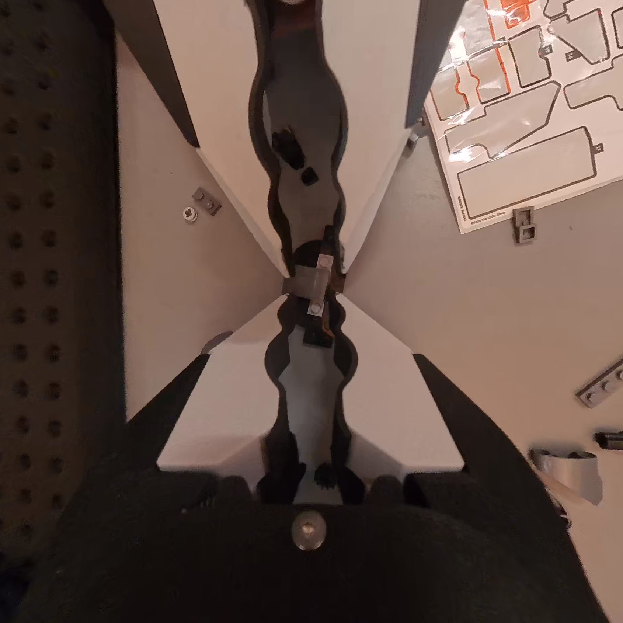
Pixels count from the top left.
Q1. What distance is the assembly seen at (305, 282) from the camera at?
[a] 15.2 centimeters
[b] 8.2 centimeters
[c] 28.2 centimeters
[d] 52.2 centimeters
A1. [a] 15.2 centimeters

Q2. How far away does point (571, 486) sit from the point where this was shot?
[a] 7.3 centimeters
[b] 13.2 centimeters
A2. [b] 13.2 centimeters

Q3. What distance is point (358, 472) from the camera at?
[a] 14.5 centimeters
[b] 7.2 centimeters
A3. [b] 7.2 centimeters

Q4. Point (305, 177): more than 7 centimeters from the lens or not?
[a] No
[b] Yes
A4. [b] Yes

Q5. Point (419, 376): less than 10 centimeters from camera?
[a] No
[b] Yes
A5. [b] Yes

